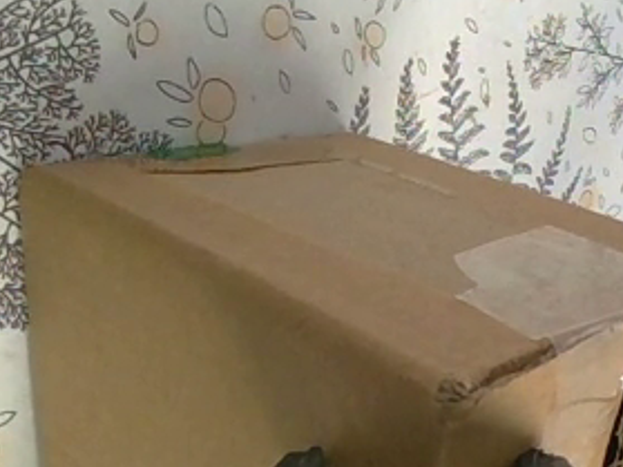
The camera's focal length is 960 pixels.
By my estimate, the spot at (21, 416) is 22.3 centimetres from the camera.
By my estimate, the spot at (391, 166) is 23.3 centimetres from the camera.
By my estimate, the spot at (347, 237) is 17.5 centimetres from the camera.
By my estimate, the spot at (374, 175) is 22.7 centimetres from the camera.
